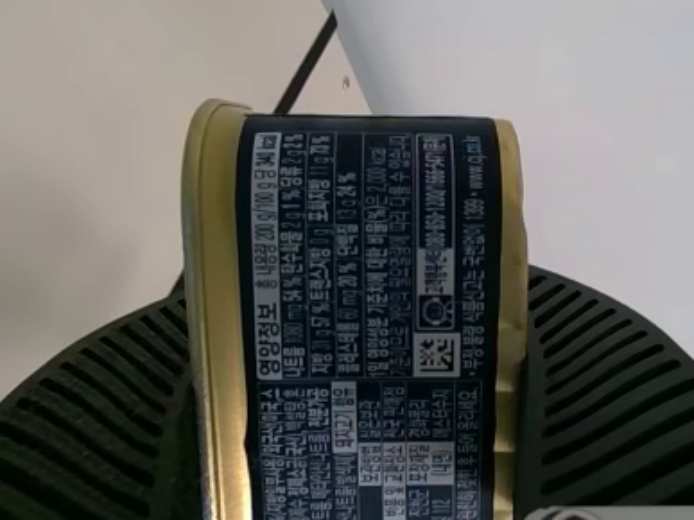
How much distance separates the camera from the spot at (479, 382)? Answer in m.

About 0.101 m

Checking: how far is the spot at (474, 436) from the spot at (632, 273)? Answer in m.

About 1.041 m

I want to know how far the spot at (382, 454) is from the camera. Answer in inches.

About 4.1 in

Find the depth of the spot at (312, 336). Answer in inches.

About 4.0 in

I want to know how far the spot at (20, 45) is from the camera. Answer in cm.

About 50.1 cm

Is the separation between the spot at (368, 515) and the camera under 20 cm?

Yes

